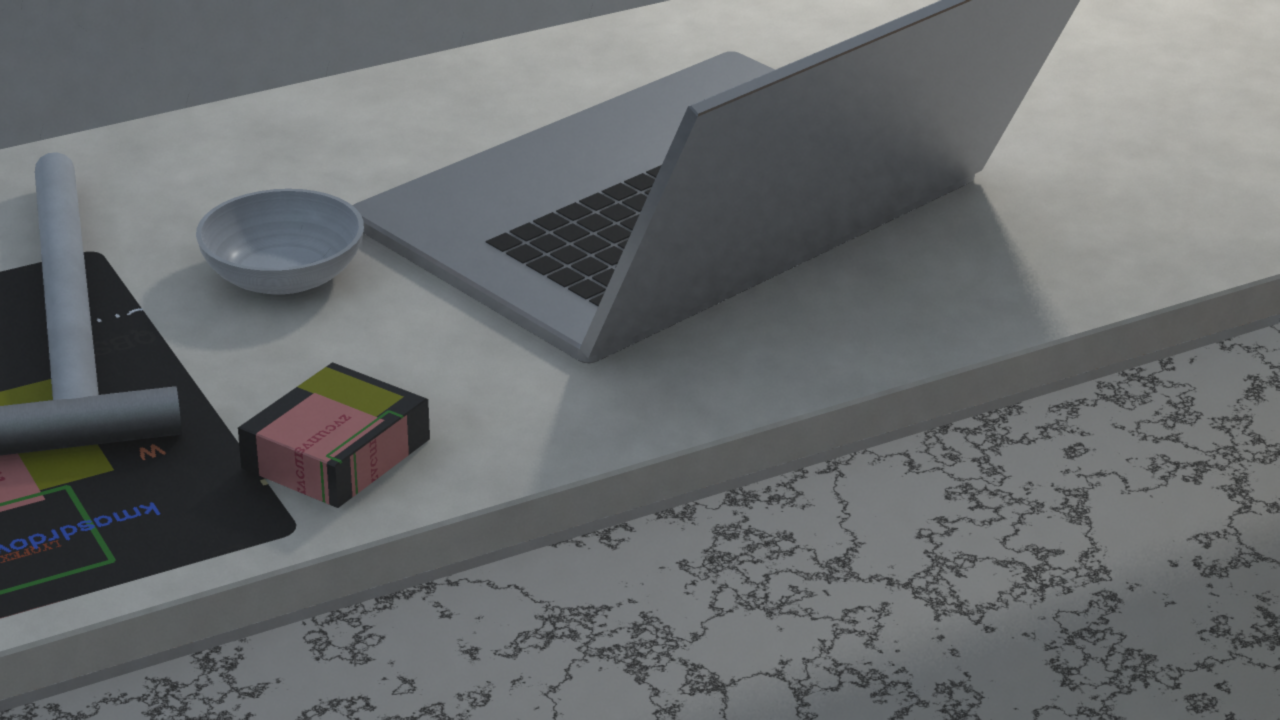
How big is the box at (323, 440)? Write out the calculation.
Actual size ≈ 8.6 cm
Endpoints: (271, 480), (395, 387)
Apparent size = √((395 - 271)² + (480 - 387)²) = 155 px
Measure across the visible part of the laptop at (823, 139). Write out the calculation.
Actual size ≈ 39.1 cm
Endpoints: (458, 289), (1053, 46)
Apparent size = √((1053 - 458)² + (289 - 46)²) = 643 px
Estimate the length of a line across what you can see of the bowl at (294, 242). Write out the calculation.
Actual size ≈ 10.1 cm
Endpoints: (198, 242), (360, 242)
Apparent size = 360 - 198 = 162 px
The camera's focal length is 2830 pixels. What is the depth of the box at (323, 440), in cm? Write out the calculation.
Distance from the camera = focal length · actual size / apparent size = 2830 · 8.6 / 155 = 157.0 cm
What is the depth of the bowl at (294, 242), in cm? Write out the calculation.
Distance from the camera = focal length · actual size / apparent size = 2830 · 10.1 / 162 = 176.4 cm
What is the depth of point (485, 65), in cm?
195.6
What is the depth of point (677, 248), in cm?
158.1
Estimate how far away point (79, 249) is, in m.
1.698
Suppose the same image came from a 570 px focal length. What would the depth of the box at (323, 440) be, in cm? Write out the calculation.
Distance from the camera = focal length · actual size / apparent size = 570 · 8.6 / 155 = 31.6 cm
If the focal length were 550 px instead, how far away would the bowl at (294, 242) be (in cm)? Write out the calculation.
Distance from the camera = focal length · actual size / apparent size = 550 · 10.1 / 162 = 34.3 cm
